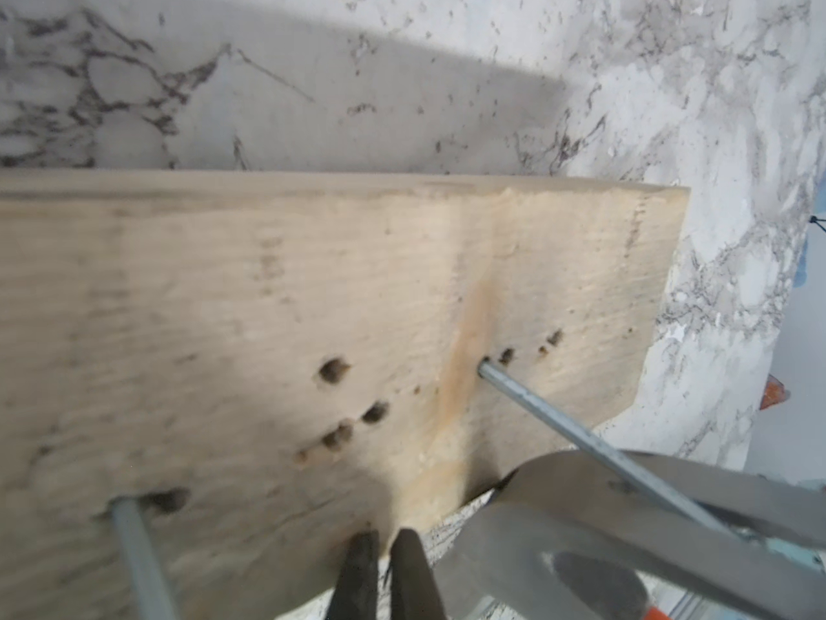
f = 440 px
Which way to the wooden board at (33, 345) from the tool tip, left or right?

left

